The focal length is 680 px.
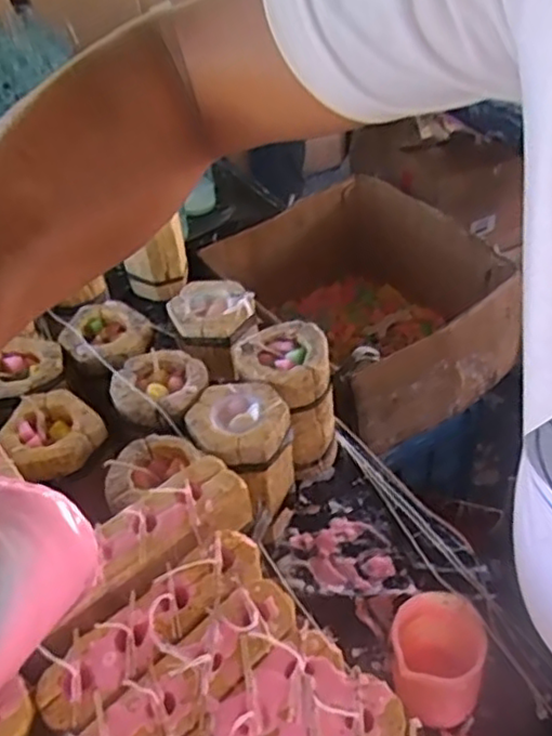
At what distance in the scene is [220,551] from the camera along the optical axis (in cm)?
46.8

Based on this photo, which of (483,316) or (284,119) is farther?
(483,316)

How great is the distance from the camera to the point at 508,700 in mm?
578

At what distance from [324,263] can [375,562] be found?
2.407 feet

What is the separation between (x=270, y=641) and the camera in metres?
0.415

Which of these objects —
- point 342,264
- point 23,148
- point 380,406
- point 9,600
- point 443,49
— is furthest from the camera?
point 342,264

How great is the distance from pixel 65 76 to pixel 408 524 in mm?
546

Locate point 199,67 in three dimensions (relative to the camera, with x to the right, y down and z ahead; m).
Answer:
(-0.037, -0.147, 0.342)

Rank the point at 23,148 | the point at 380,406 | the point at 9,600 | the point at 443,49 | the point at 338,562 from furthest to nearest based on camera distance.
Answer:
the point at 380,406 → the point at 338,562 → the point at 9,600 → the point at 23,148 → the point at 443,49

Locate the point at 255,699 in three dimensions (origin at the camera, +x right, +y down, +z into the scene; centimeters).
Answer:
(-1.2, 19.3, 38.9)

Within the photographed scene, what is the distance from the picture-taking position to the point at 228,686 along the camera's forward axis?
1.307ft

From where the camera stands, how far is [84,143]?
0.335m

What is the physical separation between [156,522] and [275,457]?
174 millimetres

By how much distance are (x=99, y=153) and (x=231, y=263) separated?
0.866 m

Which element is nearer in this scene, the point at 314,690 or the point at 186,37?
the point at 186,37

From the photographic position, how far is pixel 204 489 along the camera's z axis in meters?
0.503

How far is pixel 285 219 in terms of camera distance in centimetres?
122.0

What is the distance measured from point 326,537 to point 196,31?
1.684 feet

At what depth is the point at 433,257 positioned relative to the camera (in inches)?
52.45

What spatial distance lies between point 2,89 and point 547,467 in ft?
4.983

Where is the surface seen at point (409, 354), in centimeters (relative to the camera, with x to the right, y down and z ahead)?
(18.8, -1.8, 95.1)

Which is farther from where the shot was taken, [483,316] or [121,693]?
[483,316]

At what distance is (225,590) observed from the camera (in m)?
0.445
